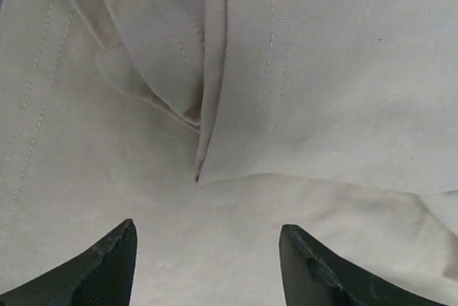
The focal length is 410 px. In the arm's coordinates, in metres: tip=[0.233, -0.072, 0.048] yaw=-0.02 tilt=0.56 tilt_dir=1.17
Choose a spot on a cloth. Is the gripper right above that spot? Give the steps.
Cloth: pixel (349, 86)
Where the gripper would land: (192, 195)
Offset right in the picture ≈ 0.067 m
Offset up in the picture ≈ 0.046 m
Picture right, in the arm's axes = (cos(yaw), sin(yaw)) = (cos(-0.02), sin(-0.02)) = (1.000, -0.020)
Picture up, in the arm's axes = (-sin(yaw), cos(yaw)) = (0.020, 1.000)
Move = offset right × picture right + offset up × picture up = 0.067 × (1.000, -0.020) + 0.046 × (0.020, 1.000) = (0.068, 0.045) m
New position = tip + move = (0.233, -0.072) + (0.068, 0.045) = (0.301, -0.027) m
Length of the move = √(0.068² + 0.045²) = 0.082 m
Lined up (within 0.02 m)? 0.082 ≥ 0.02, so no
